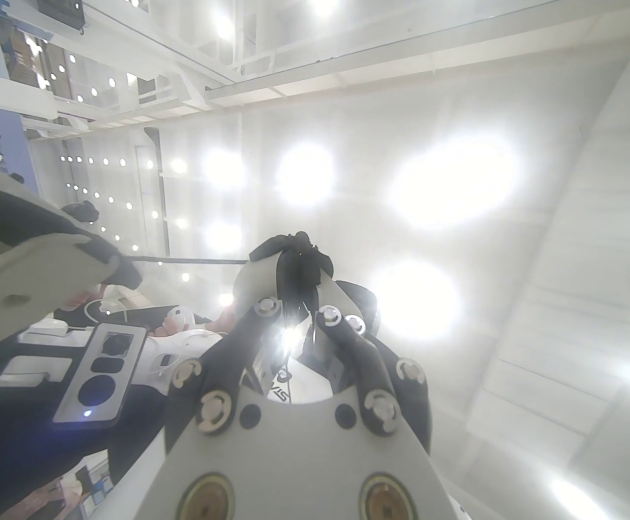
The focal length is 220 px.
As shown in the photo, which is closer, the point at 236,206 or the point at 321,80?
the point at 321,80

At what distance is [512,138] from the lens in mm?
4578

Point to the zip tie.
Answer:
(186, 260)

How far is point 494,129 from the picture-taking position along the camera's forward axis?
183.84 inches

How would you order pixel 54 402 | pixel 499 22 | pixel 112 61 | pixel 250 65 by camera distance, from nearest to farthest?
pixel 54 402
pixel 499 22
pixel 112 61
pixel 250 65

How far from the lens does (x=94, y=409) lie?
5.12 inches

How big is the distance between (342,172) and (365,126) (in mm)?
1219

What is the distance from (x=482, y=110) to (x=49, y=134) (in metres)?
15.58

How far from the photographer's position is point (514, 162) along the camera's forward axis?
462.0 centimetres

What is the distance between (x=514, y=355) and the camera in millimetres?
5133

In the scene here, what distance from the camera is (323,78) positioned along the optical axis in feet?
18.49

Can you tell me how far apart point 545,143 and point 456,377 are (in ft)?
17.59

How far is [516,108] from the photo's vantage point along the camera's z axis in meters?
4.49

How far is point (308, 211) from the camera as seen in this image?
6.89 meters

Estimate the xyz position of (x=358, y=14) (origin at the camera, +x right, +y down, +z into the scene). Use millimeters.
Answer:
(986, -5728, 5176)

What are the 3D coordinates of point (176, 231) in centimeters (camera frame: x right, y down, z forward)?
(-646.9, -132.1, 989.1)

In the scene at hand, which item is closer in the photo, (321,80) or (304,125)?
(321,80)

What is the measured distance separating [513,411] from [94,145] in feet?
59.01
